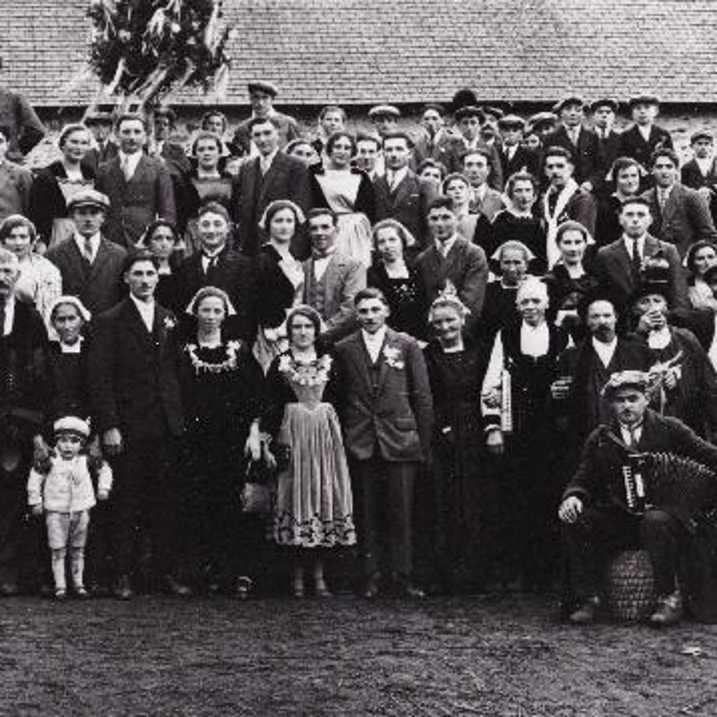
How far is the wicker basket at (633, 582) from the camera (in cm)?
825.8
